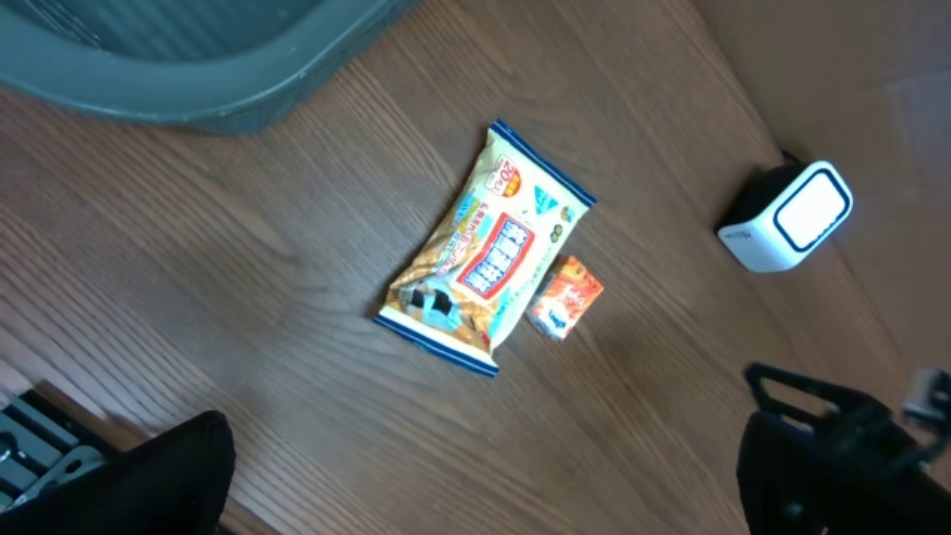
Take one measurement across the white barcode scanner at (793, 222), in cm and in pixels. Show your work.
Physical size ≈ 10.5 cm
Opposite edges: (754, 180), (815, 245)
Size in the image = √((815 - 754)² + (245 - 180)²) = 89 px
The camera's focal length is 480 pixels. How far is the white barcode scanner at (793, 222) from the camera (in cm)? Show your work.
Depth = focal length · physical size / size in the image = 480 · 10.5 / 89 = 56.6 cm
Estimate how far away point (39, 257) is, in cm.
35.7
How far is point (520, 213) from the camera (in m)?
0.46
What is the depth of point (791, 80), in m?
0.57
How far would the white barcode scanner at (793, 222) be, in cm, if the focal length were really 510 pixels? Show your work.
Depth = focal length · physical size / size in the image = 510 · 10.5 / 89 = 60.2 cm
